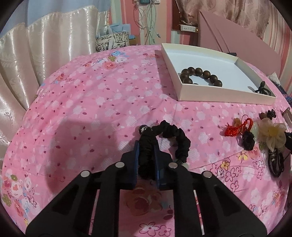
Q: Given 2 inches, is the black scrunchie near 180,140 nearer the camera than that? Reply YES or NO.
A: NO.
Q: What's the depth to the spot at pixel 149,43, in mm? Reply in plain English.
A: Relative to the camera, the spot at pixel 149,43 sits at a depth of 886 millimeters.
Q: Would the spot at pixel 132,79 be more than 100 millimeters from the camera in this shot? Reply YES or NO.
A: YES.
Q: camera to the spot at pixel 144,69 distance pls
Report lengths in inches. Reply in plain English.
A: The depth of the spot at pixel 144,69 is 9 inches.
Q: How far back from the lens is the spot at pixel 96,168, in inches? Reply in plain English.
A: The estimated depth of the spot at pixel 96,168 from the camera is 4 inches.
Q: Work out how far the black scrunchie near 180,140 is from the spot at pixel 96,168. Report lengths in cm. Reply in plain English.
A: The spot at pixel 96,168 lies at a distance from the black scrunchie near 180,140 of about 10 centimeters.
